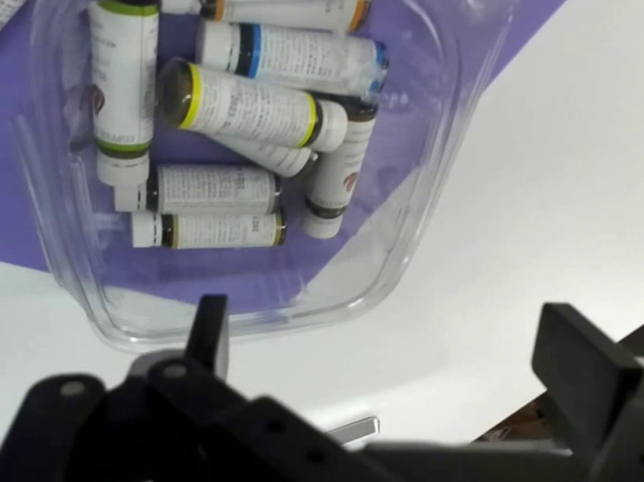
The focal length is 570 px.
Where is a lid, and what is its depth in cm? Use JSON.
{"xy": [328, 141], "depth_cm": 24.1}
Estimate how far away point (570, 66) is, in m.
0.294
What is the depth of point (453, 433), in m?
0.619
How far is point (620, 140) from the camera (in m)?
0.343
